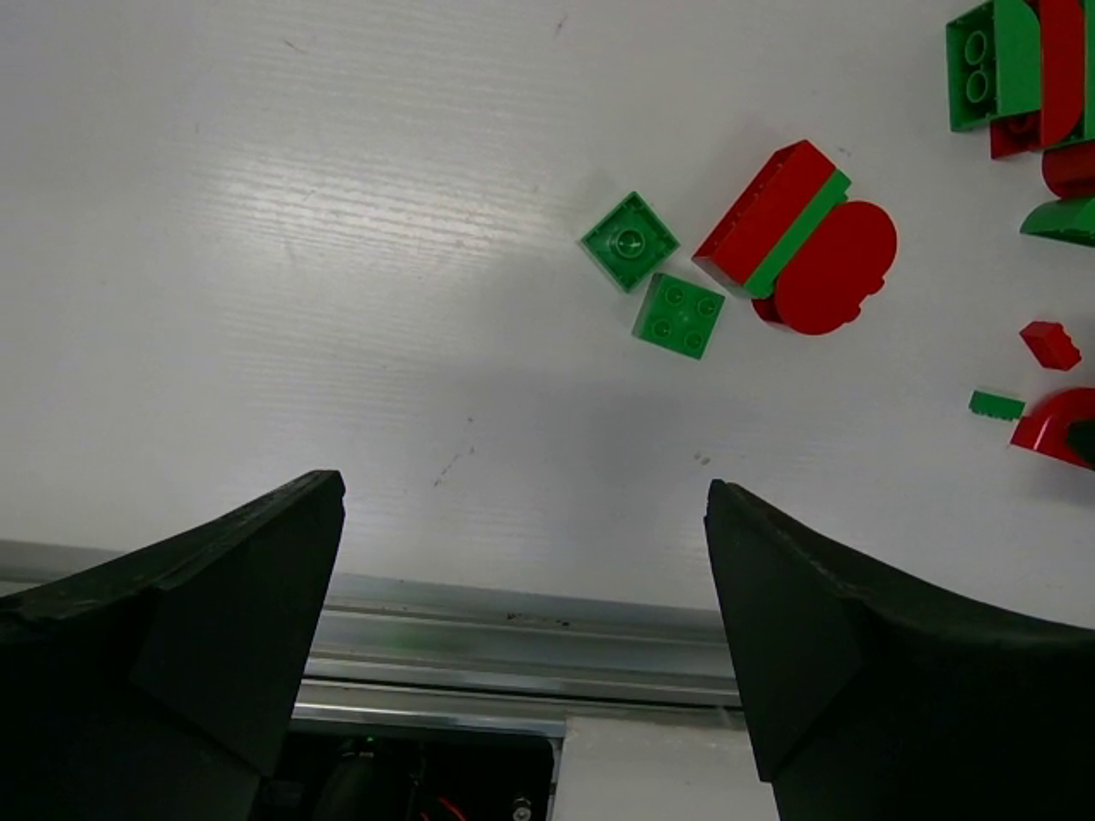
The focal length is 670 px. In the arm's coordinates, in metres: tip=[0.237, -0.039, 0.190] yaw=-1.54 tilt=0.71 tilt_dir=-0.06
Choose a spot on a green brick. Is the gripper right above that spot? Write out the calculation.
Green brick: at (628, 240)
Where the gripper would land: (507, 386)
Error right in the image ~ 0.055 m
Error up in the image ~ 0.069 m
Image right, in the arm's axes = (cos(yaw), sin(yaw)) = (cos(-1.54), sin(-1.54)) = (0.031, -1.000)
Image up, in the arm's axes = (-sin(yaw), cos(yaw)) = (1.000, 0.031)
Move = error right * image right + error up * image up = 0.055 * (0.031, -1.000) + 0.069 * (1.000, 0.031) = (0.071, -0.053) m
New position = tip + move = (0.237, -0.039) + (0.071, -0.053) = (0.308, -0.092) m
Distance to move = sqrt(0.071**2 + (-0.053)**2) = 0.089 m
Lined up (within 0.02 m)? 0.089 >= 0.02, so no
